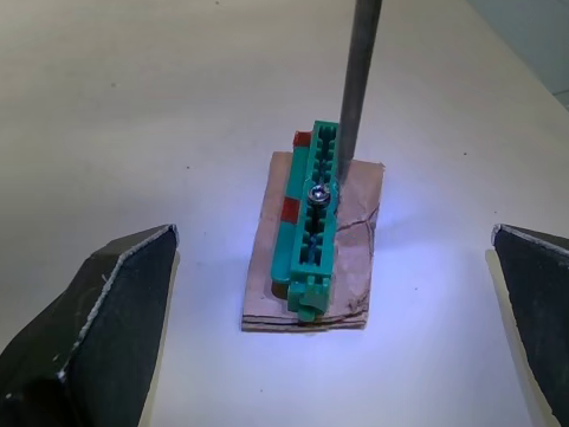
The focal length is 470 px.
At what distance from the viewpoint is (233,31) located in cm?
16.5

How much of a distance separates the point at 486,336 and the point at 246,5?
0.144 metres

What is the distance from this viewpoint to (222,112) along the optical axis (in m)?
0.139

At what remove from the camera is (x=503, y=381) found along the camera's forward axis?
87 mm

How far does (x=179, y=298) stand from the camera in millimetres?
103

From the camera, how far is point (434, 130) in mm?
129

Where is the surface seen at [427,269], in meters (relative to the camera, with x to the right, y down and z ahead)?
(0.032, 0.012, 0.103)

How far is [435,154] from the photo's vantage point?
123mm

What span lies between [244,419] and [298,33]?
127mm

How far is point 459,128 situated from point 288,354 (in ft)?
0.259

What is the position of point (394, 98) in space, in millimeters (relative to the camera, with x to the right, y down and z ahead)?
(33, -34, 138)

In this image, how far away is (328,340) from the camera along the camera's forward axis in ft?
0.315

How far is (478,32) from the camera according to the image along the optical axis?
0.513 feet

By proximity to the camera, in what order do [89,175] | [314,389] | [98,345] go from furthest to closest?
[89,175] → [314,389] → [98,345]

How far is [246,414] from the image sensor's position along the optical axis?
87 millimetres

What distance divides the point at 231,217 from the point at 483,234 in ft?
0.198

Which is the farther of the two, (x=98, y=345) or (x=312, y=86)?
(x=312, y=86)

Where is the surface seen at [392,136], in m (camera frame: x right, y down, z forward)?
(0.030, -0.021, 0.128)

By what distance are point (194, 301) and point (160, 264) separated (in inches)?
0.59

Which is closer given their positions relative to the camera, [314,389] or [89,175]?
[314,389]

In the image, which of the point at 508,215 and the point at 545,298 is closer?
the point at 545,298

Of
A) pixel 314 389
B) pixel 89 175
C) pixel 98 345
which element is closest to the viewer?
pixel 98 345
